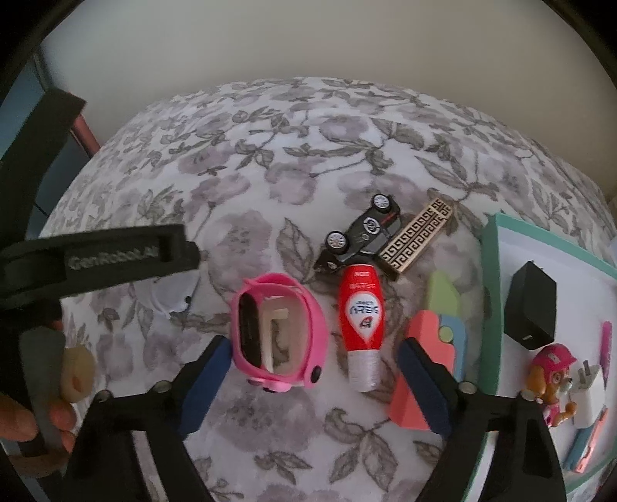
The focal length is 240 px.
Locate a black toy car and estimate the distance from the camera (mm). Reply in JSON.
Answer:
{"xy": [363, 236], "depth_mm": 143}

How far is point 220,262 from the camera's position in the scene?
0.179 metres

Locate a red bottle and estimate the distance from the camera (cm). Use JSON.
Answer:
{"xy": [361, 313], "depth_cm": 13.2}

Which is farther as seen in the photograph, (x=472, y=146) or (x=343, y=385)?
(x=472, y=146)

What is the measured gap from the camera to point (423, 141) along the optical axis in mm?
211

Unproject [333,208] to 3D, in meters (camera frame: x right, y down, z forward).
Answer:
(0.017, -0.052, 0.190)

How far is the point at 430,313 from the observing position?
126 millimetres

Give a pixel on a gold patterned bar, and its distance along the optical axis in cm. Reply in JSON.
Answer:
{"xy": [417, 239], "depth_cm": 15.3}

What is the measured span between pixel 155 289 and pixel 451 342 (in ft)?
0.642

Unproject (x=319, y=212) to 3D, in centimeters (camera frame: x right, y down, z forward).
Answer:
(0.5, -4.9, 18.9)

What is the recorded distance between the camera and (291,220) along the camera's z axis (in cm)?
18.8

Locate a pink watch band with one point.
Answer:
(278,340)

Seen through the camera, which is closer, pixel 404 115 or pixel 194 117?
pixel 404 115

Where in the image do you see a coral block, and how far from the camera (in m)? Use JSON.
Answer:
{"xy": [430, 334], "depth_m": 0.121}

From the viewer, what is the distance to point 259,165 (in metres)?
0.226

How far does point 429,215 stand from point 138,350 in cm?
25.9

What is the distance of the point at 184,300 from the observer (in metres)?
0.160

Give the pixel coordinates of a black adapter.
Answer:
(530,305)

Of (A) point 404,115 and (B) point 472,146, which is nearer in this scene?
(B) point 472,146

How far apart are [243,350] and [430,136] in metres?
0.267

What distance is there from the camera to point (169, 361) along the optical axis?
0.147 meters

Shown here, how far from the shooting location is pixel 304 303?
114mm
